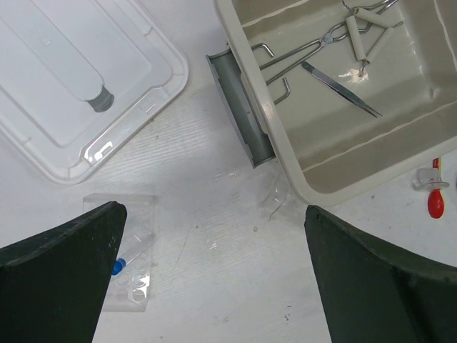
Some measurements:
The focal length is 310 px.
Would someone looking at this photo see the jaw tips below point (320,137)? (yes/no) Yes.
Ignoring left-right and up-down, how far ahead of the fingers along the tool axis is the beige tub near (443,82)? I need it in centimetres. Roughly 26.8 centimetres ahead of the tips.
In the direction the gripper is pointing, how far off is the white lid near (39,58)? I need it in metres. The white lid near (39,58): 0.250 metres.
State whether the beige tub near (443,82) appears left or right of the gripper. My answer: right.
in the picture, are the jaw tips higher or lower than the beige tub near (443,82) The jaw tips are lower in the picture.
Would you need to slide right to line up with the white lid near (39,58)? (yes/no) no
